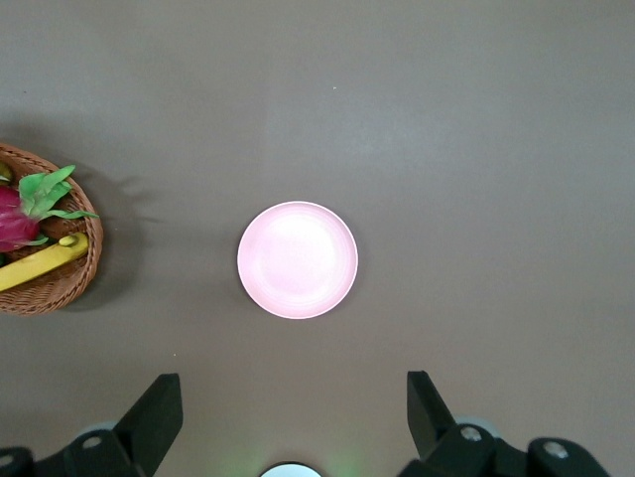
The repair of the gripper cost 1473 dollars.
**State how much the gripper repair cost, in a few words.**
1473 dollars

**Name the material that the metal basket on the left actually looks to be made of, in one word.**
Wicker

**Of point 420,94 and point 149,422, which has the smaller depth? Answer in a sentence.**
Comparing point 420,94 with point 149,422, the nearer to the camera is point 149,422.

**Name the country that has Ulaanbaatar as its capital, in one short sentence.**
Ulaanbaatar is the capital of Mongolia.

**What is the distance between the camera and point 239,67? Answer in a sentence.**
The scene depth at point 239,67 is 23.9 inches.

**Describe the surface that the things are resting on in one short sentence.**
They are on a plain, smooth grey surface.

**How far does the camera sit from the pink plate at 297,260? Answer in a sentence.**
From the lens, the pink plate at 297,260 is about 25.4 inches away.

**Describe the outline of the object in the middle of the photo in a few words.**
Round, like a circle.

